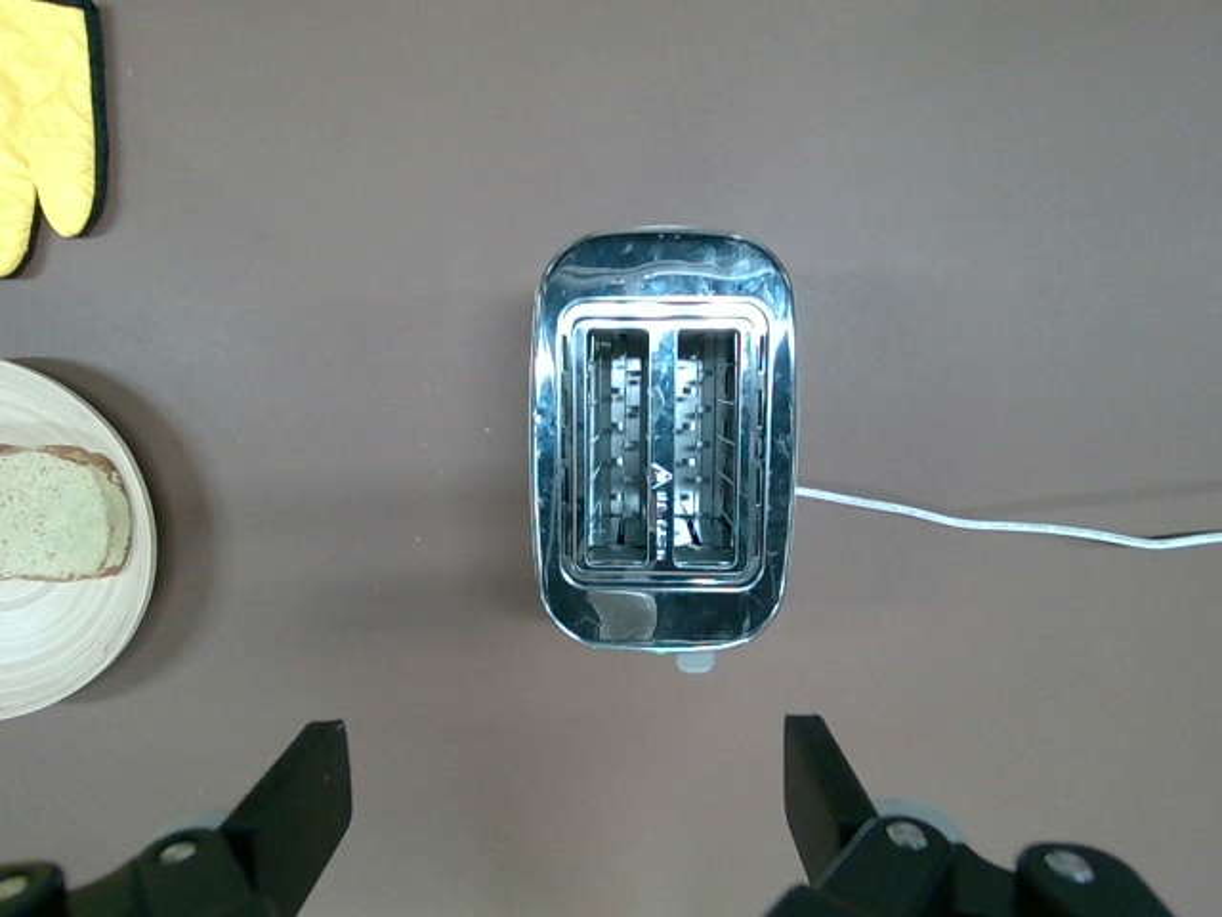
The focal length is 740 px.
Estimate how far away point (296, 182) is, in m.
0.591
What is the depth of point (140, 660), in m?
0.643
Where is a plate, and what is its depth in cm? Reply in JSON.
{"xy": [86, 631], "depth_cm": 61.8}
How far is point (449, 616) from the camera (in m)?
0.627
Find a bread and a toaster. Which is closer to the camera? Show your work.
Bread: at (58, 514), depth: about 59.1 cm
Toaster: at (661, 440), depth: about 43.0 cm
Depths: 43.0 < 59.1
Closer: toaster
